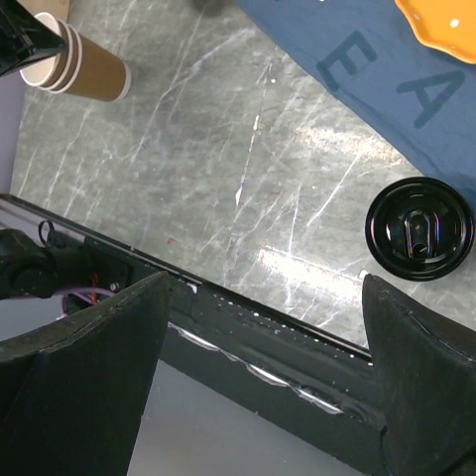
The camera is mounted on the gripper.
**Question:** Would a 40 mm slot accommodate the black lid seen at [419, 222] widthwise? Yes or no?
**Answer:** no

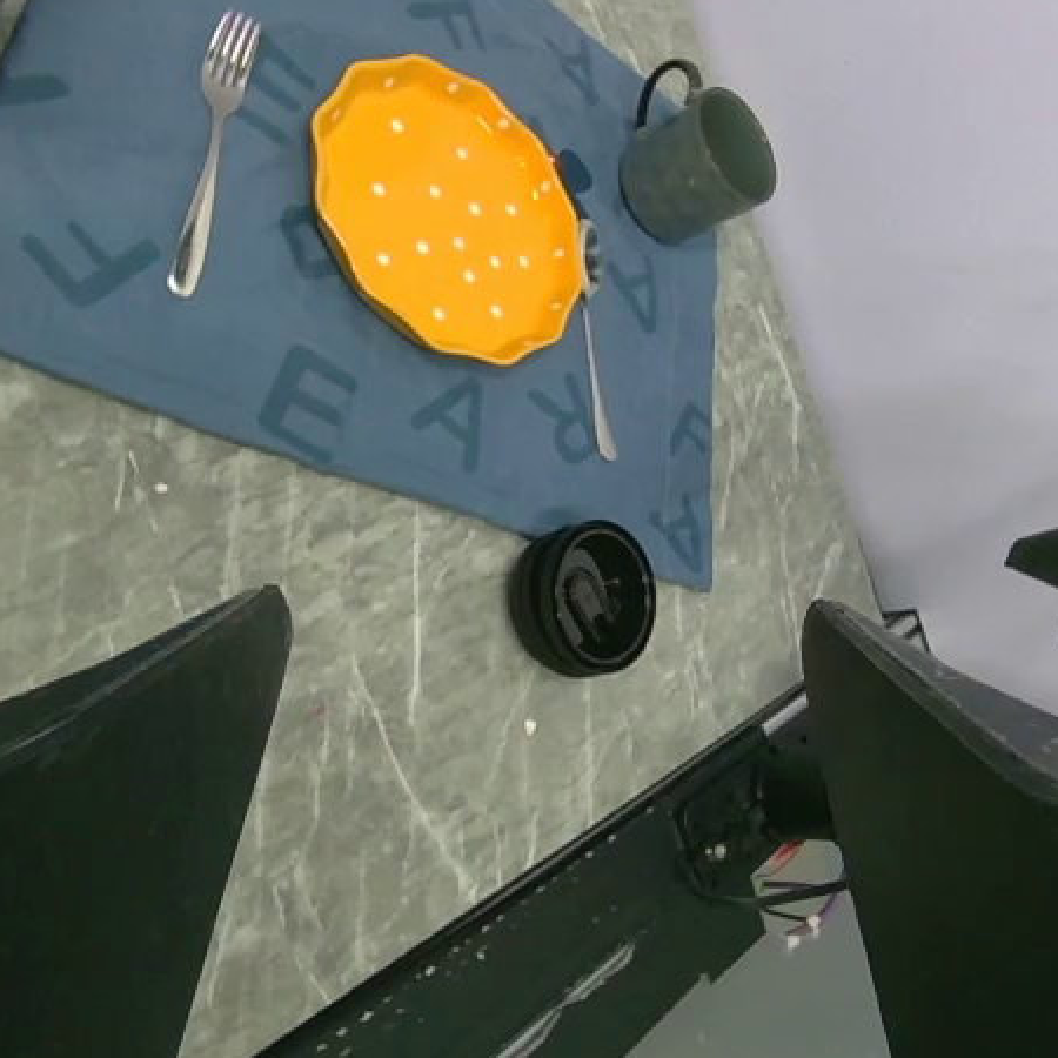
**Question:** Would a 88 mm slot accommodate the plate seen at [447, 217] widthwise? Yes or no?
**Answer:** no

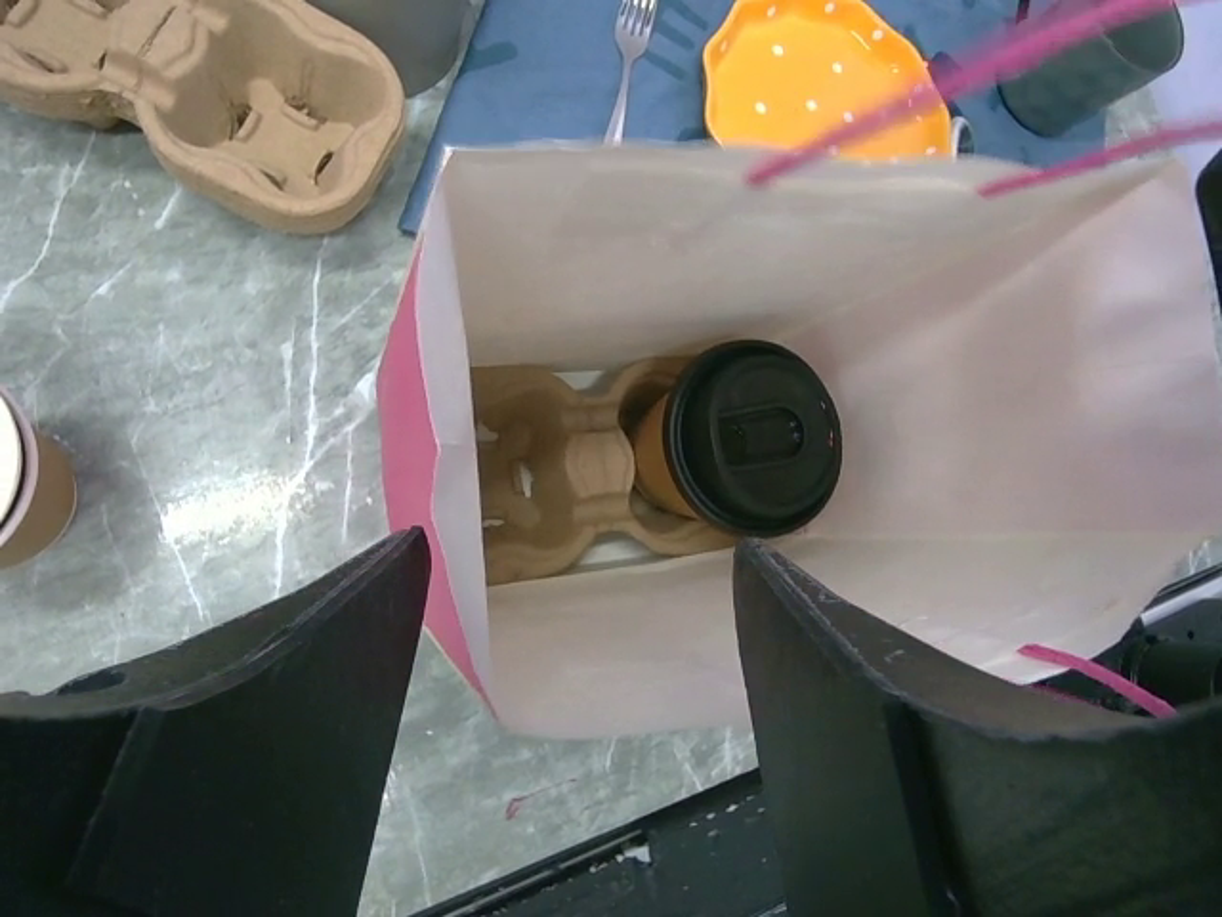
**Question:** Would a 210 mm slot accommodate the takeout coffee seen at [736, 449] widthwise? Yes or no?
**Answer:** yes

